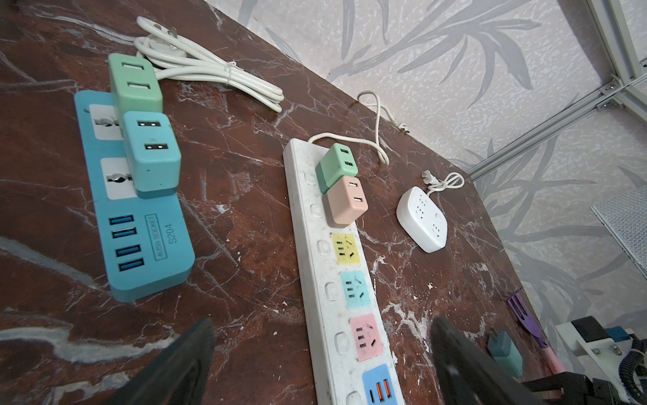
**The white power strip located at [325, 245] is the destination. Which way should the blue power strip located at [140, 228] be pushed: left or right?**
right

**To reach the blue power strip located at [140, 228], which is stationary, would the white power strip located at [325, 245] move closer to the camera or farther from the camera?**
closer

